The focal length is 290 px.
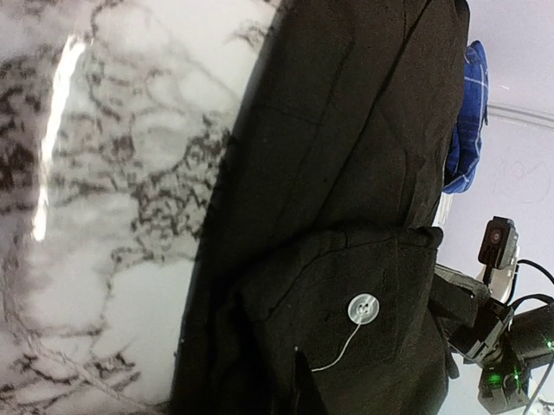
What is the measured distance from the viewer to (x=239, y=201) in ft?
0.228

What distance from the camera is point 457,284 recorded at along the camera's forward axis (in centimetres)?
23.5

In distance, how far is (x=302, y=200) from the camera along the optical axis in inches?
3.36

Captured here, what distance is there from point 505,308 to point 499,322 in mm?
18

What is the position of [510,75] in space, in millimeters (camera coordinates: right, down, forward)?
(447, -271, 408)

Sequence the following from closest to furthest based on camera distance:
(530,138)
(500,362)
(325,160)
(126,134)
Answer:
(126,134)
(325,160)
(500,362)
(530,138)

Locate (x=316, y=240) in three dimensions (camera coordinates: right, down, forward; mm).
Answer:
(10, 8, 88)

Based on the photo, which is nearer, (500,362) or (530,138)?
(500,362)

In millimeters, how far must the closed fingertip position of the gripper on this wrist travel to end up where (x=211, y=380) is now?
29

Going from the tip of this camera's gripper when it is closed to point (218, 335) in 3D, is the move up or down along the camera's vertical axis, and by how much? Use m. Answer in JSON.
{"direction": "up", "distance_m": 0.021}

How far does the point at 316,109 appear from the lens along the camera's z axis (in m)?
0.080

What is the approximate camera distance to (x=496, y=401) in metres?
0.241

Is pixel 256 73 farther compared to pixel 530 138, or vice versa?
pixel 530 138

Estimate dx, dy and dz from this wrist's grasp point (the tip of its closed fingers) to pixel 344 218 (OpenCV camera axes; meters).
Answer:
(0.022, -0.051, 0.012)

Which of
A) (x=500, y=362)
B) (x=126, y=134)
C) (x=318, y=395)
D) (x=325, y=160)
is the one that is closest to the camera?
(x=126, y=134)

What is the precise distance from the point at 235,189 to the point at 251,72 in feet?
0.091

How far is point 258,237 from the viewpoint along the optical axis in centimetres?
7.7

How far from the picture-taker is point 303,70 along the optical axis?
2.87 inches

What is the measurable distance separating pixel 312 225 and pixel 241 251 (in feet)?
0.093

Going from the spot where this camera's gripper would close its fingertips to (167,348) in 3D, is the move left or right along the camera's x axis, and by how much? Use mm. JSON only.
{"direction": "left", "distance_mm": 28}

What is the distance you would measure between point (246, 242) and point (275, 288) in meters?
0.014

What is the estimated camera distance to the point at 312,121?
0.080m

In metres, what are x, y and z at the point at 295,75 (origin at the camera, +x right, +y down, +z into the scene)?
(0.003, -0.037, 0.072)

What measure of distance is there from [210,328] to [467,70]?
1.207ft

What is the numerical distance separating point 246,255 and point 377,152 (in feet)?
0.226

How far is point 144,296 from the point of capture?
5.4cm
